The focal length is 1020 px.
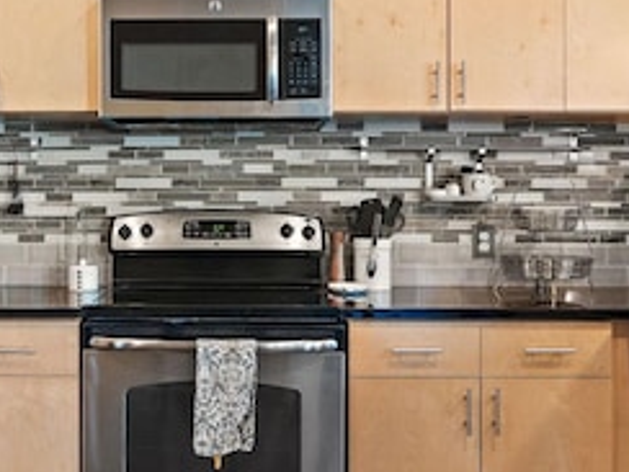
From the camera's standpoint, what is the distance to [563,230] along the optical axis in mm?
3530

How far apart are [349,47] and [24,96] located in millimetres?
1002

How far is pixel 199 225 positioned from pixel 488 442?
111 cm

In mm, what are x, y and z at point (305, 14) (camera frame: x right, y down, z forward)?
(-31, -659, 3046)

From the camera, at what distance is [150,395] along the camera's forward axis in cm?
280

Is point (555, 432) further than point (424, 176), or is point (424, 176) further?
point (424, 176)

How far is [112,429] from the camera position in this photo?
279 centimetres

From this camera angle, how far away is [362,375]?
2.87 meters

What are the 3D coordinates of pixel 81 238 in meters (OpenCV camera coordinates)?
(-0.79, 0.01, 3.38)

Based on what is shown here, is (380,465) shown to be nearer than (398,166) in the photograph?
Yes

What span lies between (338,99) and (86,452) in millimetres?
1283

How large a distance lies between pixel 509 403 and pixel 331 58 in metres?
1.13

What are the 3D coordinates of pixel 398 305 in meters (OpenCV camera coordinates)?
(0.23, 0.20, 2.91)

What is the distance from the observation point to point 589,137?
3.54 meters

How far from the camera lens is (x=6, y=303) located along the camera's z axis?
2.87m

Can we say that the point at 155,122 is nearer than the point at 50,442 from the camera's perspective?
No

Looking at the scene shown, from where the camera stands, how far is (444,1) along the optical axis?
10.3ft

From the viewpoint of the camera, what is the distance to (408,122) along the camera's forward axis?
346 centimetres

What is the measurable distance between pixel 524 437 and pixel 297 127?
1.23 metres

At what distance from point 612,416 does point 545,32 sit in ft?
3.78

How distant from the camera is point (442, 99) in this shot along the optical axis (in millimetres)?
3151
